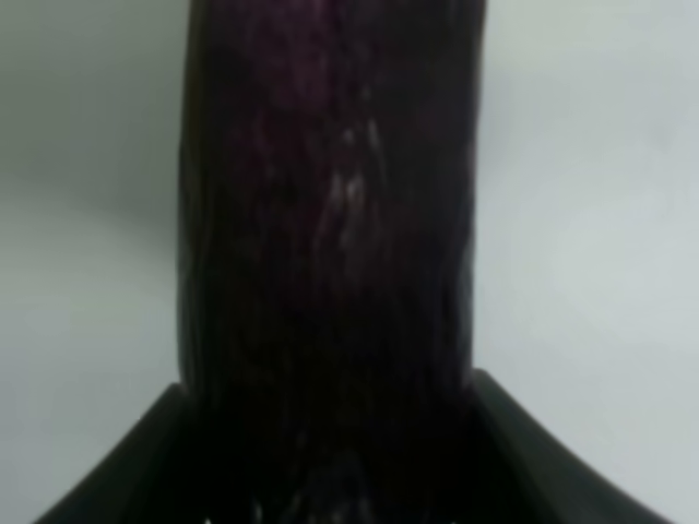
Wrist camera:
- far object pixel 580,417 vs pixel 4,162: pixel 580,417
- measured depth of pixel 551,289 (mm): 199
- measured depth of pixel 38,430 (mm): 209
- pixel 48,260 distance from lens (mm): 189
- pixel 96,254 distance to camera (mm): 189
